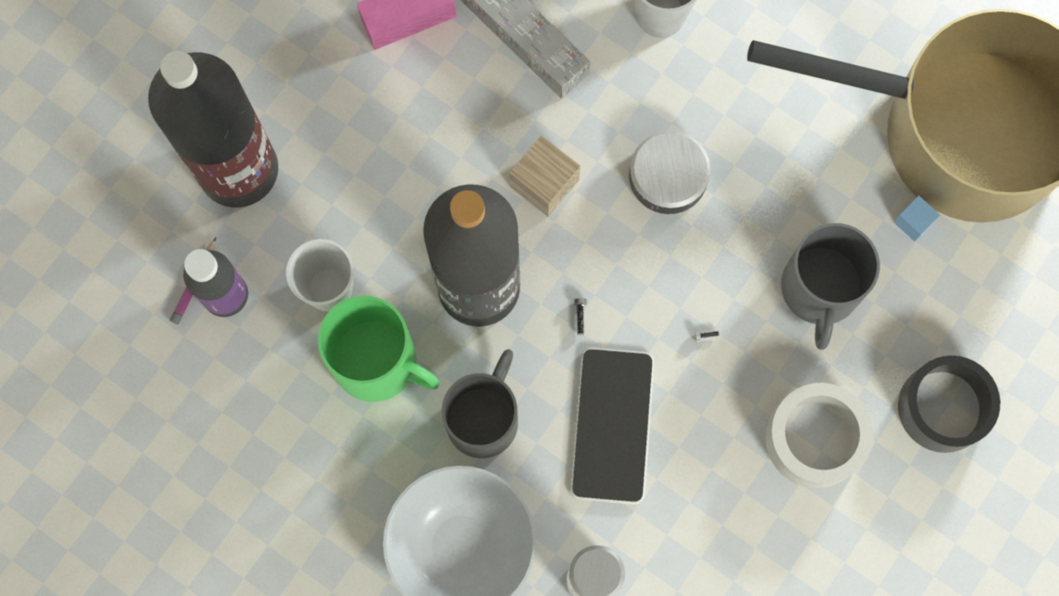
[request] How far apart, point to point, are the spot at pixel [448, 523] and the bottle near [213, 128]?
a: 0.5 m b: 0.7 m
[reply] a
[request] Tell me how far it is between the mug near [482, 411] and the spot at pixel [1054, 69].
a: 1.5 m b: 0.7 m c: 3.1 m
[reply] b
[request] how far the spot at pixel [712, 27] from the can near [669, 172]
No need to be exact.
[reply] 0.2 m
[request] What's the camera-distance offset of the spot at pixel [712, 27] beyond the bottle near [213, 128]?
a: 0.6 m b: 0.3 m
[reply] b
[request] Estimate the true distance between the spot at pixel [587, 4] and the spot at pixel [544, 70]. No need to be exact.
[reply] 0.1 m
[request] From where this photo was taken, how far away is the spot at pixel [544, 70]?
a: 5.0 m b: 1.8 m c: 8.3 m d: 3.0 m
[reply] b
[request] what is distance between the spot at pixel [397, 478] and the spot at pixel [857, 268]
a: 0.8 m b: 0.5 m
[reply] b
